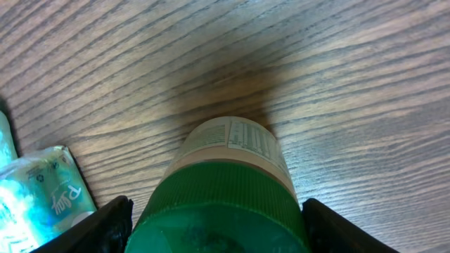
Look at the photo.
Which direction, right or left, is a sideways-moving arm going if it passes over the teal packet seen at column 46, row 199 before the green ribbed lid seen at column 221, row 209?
right
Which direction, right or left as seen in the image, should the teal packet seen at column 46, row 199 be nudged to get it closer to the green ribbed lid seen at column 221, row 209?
right
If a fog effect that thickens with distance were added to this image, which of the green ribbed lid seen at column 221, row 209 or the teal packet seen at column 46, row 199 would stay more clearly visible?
the green ribbed lid
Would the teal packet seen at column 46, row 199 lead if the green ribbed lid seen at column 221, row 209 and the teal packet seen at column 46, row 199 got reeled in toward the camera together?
no
